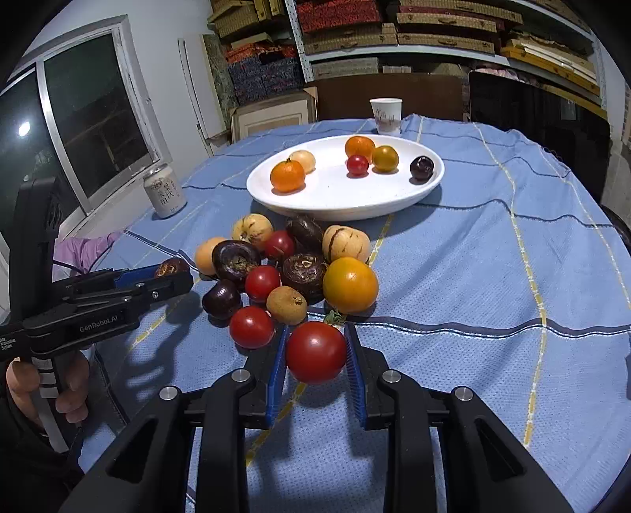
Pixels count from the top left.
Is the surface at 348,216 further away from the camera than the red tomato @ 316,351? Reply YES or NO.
YES

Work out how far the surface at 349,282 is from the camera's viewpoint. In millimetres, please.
153 millimetres

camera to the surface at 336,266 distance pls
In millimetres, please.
163 millimetres

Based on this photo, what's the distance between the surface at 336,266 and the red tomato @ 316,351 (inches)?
3 inches

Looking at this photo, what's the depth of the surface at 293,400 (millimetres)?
132 millimetres

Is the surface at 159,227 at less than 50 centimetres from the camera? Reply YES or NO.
YES

